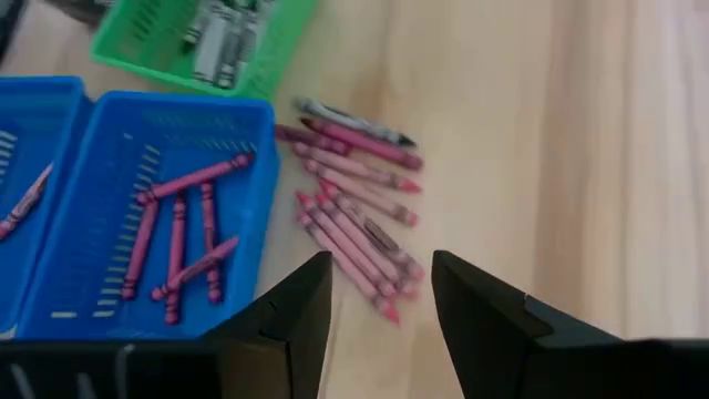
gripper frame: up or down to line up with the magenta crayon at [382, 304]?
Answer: down
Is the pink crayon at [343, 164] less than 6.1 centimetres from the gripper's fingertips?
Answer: no
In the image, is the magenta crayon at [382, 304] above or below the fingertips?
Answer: below
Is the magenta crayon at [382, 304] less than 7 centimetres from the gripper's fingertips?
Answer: no
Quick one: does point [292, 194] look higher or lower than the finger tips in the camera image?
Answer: higher
